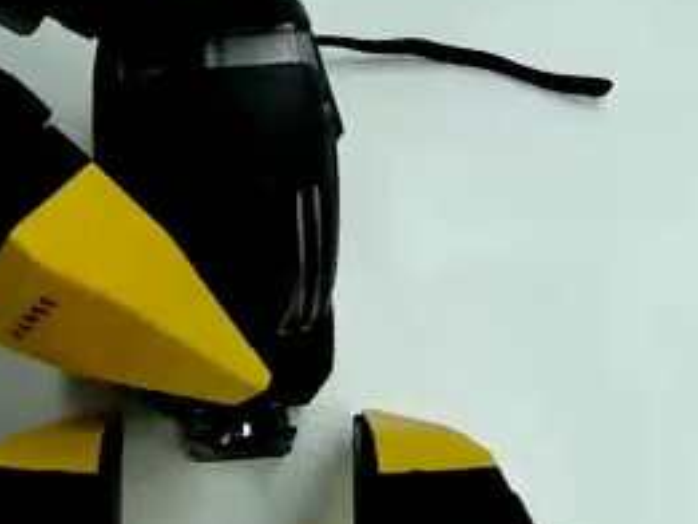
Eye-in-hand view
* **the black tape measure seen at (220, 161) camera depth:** 9.0 centimeters.
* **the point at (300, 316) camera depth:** 10.6 centimeters.
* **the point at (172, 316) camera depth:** 8.2 centimeters.
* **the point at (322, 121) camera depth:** 9.3 centimeters.
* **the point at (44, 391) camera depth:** 13.6 centimeters.
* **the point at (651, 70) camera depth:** 23.9 centimeters.
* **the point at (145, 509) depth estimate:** 12.7 centimeters.
